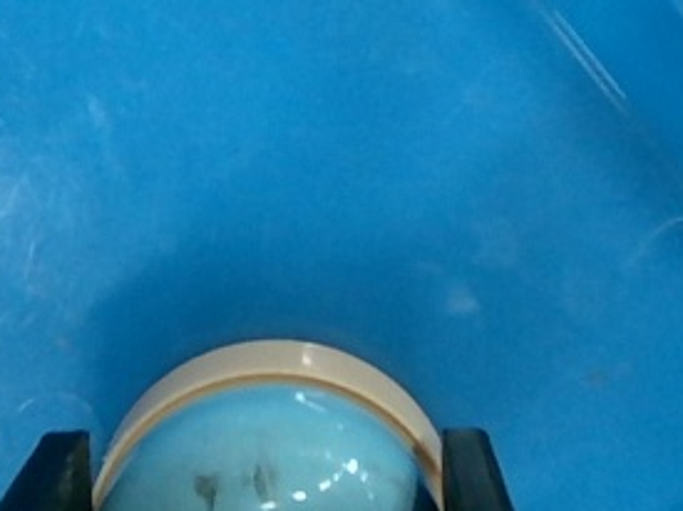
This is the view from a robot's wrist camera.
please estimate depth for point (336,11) 15.9 cm
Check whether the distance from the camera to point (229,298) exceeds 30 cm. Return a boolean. false
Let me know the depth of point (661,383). 17.7 cm
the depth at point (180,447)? 14.4 cm
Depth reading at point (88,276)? 16.9 cm
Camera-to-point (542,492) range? 18.2 cm
